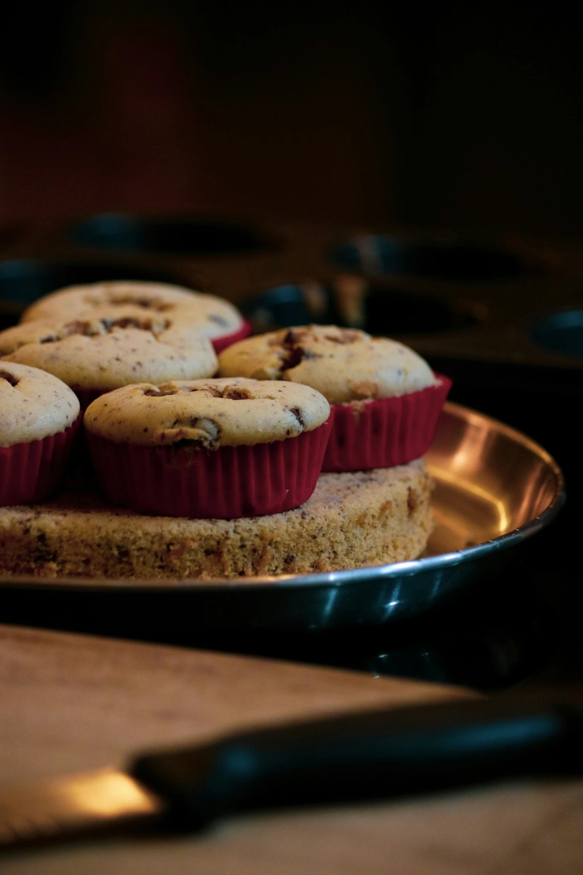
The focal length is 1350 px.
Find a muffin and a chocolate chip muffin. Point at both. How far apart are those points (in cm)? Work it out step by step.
Muffin: at (208, 447), depth ≈ 36.8 cm
Chocolate chip muffin: at (353, 388), depth ≈ 41.7 cm
Gap across the image ≈ 4.5 cm
Depth gap = 41.7 - 36.8 = 4.9 cm
Total distance = √(gap across the image² + depth gap²) = √(4.5² + 4.9²) = 6.7 cm
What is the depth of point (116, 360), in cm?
41.0
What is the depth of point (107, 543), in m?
0.370
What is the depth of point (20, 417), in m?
0.370
